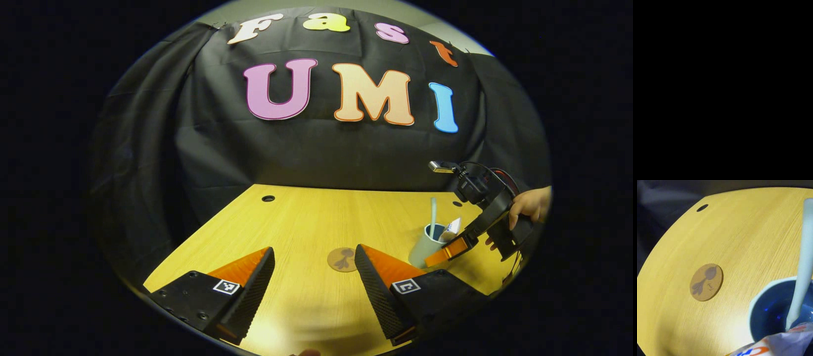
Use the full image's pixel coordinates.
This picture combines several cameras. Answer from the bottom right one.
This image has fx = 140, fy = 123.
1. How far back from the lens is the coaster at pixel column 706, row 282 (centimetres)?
28.3
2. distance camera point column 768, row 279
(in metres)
0.218
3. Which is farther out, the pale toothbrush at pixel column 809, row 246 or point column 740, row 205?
point column 740, row 205
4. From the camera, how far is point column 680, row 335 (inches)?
10.3
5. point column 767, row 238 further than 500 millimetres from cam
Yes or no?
No.
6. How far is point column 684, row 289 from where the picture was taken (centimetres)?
31.6
